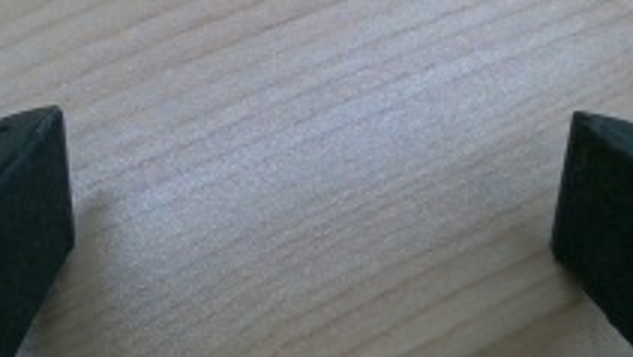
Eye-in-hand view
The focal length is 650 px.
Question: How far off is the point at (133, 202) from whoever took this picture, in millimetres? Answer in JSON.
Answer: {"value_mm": 143}

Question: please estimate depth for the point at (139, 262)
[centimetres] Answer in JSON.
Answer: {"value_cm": 13.9}

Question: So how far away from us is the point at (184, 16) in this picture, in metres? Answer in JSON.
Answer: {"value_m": 0.156}

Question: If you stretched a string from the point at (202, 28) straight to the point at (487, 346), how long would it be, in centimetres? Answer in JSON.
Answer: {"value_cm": 9.7}

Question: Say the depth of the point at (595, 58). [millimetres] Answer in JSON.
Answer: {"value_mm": 174}

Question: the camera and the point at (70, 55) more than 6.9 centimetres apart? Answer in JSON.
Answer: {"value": true}

